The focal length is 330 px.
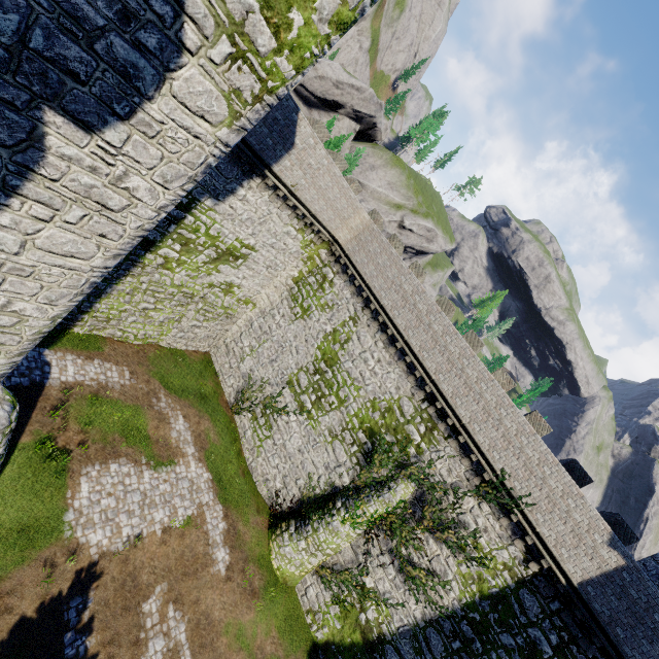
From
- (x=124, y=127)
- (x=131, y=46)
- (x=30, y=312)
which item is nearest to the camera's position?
(x=131, y=46)

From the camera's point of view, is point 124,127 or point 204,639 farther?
point 204,639

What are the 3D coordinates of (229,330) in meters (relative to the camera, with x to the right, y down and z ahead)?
(-7.74, 0.04, 25.41)

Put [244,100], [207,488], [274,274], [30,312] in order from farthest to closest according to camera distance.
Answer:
[274,274] > [207,488] > [30,312] > [244,100]

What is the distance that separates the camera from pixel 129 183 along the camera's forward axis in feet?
18.7

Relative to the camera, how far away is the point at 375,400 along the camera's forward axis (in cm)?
1975

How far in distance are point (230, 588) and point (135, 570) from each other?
4872mm

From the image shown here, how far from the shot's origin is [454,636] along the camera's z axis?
15859 millimetres

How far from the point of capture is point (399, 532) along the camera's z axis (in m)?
17.4

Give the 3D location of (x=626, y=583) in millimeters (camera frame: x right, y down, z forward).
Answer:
(12072, 10315, 13391)

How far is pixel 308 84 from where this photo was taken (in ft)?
165

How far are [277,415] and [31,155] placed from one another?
19362 mm

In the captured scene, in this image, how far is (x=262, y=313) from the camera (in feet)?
80.9

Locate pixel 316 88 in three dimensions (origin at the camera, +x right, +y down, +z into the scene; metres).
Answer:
(-1.98, -37.12, 50.66)

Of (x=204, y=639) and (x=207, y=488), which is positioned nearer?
(x=204, y=639)

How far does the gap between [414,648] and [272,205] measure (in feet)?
78.8

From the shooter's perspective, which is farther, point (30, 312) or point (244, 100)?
point (30, 312)

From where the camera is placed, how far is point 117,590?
12828 mm

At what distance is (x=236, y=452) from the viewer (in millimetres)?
21891

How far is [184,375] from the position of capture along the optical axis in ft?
71.7

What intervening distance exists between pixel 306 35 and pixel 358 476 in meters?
19.2

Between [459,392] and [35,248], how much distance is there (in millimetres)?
17402

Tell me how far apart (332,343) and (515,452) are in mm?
11679
